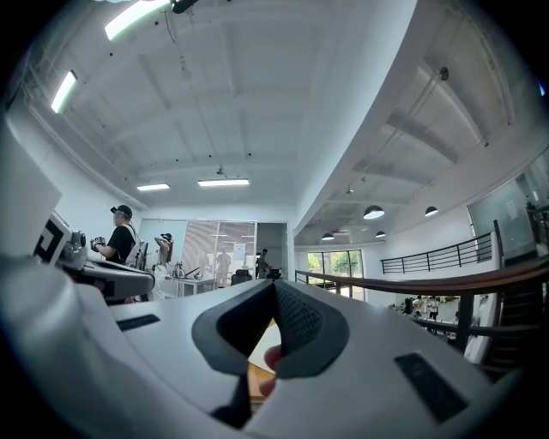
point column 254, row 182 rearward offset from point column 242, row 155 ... 2.7 feet
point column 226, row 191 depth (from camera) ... 12.7 feet
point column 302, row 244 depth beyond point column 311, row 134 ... 12.4 feet
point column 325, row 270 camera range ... 19.6 feet
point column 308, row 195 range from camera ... 7.8 feet
